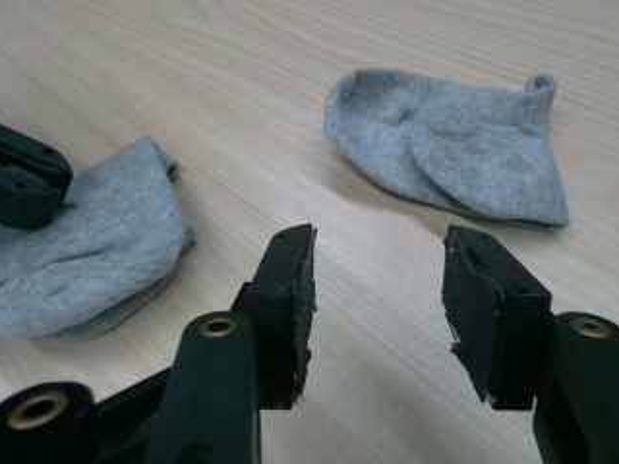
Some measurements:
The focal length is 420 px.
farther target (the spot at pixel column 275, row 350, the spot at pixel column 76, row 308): the spot at pixel column 76, row 308
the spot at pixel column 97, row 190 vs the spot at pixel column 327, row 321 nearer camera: the spot at pixel column 327, row 321
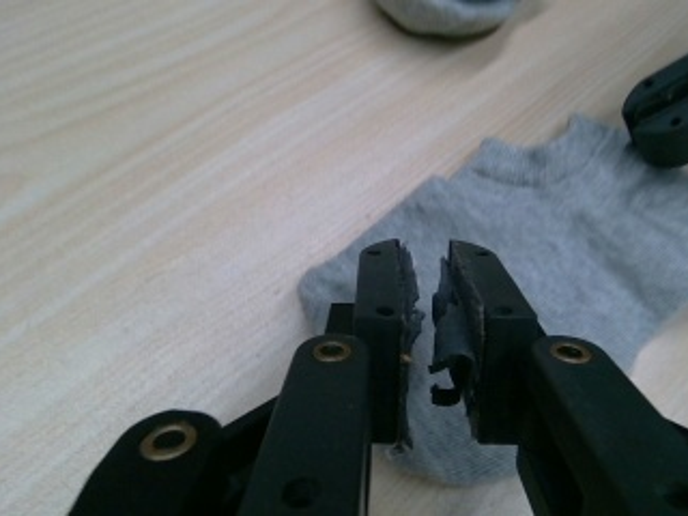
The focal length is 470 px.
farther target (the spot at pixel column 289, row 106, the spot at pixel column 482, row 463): the spot at pixel column 289, row 106
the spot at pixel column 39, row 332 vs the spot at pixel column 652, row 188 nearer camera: the spot at pixel column 39, row 332
